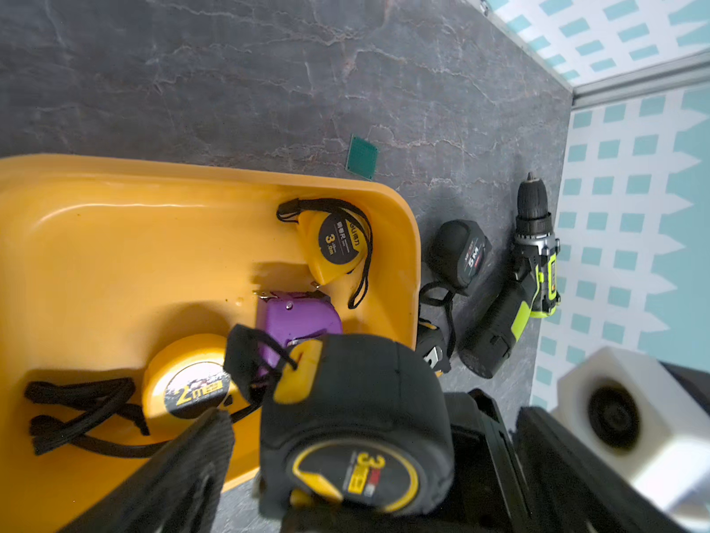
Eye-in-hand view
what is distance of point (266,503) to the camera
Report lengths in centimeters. Its depth is about 9.7 centimeters.
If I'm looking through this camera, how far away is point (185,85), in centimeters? I'd estimate 18.8 centimeters.
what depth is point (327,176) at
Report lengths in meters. Roughly 0.251 meters.
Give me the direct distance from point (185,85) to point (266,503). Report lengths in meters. Somewhere around 0.213 meters.
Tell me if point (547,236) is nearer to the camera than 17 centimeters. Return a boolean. false
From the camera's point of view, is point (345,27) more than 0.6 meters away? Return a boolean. false
